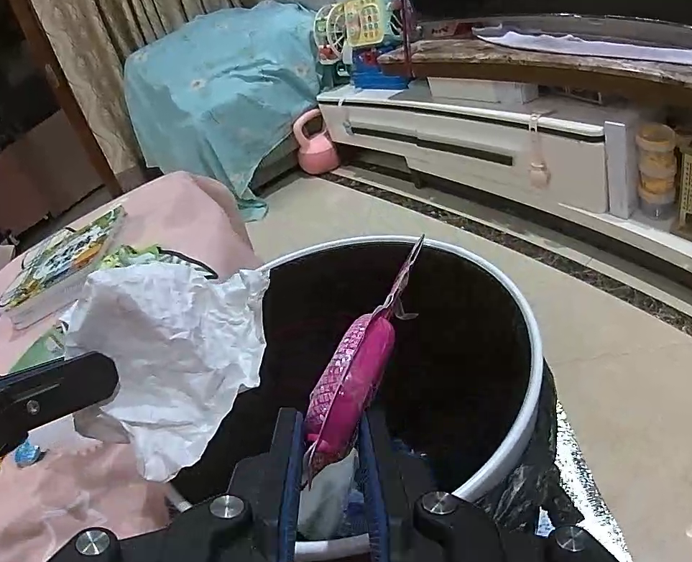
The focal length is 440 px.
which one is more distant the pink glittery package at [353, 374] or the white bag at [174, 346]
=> The white bag
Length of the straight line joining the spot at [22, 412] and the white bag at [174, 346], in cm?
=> 6.5 centimeters
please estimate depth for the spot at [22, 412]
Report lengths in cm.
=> 11.1 centimeters
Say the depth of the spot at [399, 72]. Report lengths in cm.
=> 117.2 centimeters
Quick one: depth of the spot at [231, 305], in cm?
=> 18.6 centimeters
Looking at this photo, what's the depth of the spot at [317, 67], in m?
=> 1.611 meters
